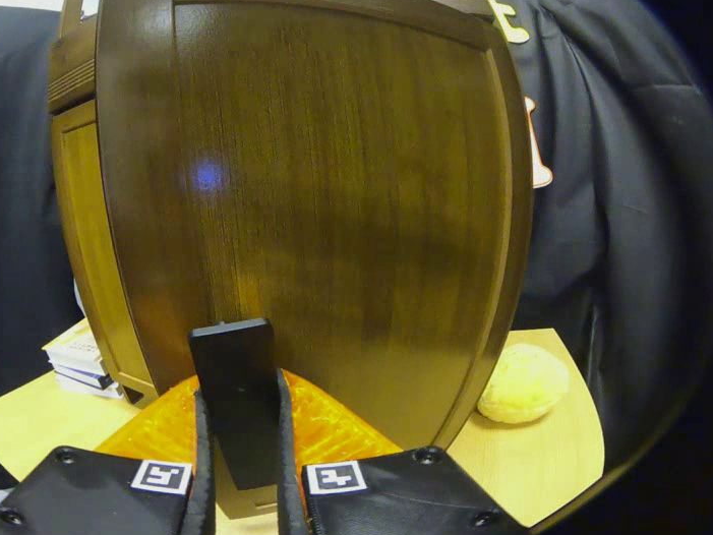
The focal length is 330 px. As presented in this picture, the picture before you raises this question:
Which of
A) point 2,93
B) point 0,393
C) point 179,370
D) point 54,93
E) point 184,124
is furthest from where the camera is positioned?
point 0,393

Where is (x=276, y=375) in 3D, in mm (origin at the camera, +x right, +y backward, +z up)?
(-30, -126, -51)

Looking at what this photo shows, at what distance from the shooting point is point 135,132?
0.099m

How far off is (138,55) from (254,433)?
199 mm

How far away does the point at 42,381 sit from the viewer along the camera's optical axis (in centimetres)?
43.7

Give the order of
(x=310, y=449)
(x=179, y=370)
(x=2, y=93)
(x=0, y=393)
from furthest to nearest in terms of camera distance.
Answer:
1. (x=0, y=393)
2. (x=2, y=93)
3. (x=179, y=370)
4. (x=310, y=449)

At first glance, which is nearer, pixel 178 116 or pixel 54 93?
pixel 178 116

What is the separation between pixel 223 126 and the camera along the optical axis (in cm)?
11.5

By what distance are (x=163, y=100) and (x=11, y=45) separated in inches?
51.81

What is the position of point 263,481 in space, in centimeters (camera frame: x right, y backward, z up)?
(-3.8, -14.6, -14.1)

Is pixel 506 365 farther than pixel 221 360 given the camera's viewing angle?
Yes

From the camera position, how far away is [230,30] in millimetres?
100

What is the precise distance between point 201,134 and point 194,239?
0.170ft

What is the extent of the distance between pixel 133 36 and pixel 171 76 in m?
0.032

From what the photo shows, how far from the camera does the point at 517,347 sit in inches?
22.27

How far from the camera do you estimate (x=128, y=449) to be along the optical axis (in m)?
0.066

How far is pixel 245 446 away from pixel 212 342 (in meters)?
0.068

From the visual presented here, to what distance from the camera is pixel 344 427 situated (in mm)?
100

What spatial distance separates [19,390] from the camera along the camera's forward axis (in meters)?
0.381

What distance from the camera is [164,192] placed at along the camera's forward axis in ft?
0.374

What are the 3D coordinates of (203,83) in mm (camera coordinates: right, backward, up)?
(-58, -104, 87)

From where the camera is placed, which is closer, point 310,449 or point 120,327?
point 310,449

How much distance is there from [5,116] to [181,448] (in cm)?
125.4
